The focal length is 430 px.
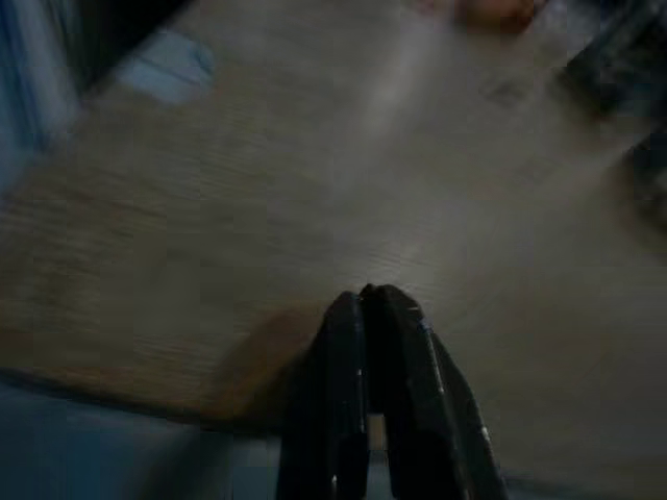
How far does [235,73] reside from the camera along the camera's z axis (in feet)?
0.612

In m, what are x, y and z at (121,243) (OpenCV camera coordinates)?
(-0.057, -0.001, 0.111)

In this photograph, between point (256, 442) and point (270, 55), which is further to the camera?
point (270, 55)

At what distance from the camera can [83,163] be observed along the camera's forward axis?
0.409 ft

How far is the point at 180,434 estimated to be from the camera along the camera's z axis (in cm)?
8.8

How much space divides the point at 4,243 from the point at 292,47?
0.173 metres

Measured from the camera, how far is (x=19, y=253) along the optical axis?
0.329 ft

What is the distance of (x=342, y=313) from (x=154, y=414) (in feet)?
0.148

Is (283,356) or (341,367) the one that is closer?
(341,367)

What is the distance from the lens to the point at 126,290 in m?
0.103

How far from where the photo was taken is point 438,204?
166mm

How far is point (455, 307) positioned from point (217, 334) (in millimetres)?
73

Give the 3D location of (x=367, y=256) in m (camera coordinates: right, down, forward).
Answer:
(0.010, 0.003, 0.136)

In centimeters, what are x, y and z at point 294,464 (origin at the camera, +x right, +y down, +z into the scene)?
(-0.6, 3.2, 6.3)

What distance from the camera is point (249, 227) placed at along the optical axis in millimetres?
129

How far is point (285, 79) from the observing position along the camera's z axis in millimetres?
196

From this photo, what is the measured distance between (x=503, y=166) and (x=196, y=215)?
153 mm

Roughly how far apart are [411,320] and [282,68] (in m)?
0.163

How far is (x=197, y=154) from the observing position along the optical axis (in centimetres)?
14.2

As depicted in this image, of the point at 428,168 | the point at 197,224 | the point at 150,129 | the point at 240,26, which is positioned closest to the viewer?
the point at 197,224

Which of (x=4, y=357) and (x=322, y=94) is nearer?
(x=4, y=357)

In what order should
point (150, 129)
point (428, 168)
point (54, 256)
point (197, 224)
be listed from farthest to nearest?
point (428, 168)
point (150, 129)
point (197, 224)
point (54, 256)

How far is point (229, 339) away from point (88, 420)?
0.109ft
